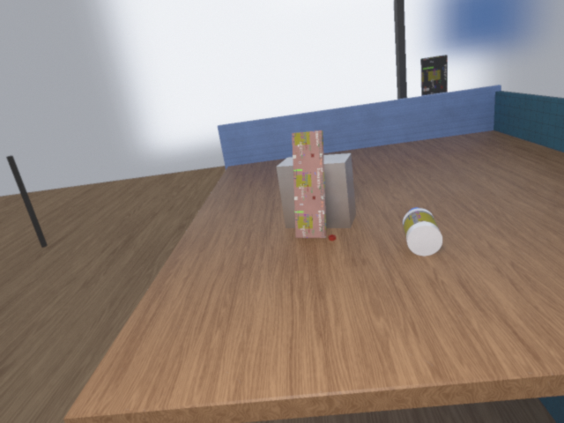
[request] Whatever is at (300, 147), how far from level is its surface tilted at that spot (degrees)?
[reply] ~72 degrees.
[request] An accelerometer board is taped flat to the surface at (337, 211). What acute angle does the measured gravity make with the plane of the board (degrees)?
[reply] ~0 degrees.
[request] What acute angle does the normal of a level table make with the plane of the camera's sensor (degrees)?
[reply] ~20 degrees.
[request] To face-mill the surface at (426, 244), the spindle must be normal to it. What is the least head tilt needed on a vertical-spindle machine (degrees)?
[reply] ~90 degrees.
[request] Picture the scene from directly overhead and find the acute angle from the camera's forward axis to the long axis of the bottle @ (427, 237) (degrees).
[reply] ~14 degrees.
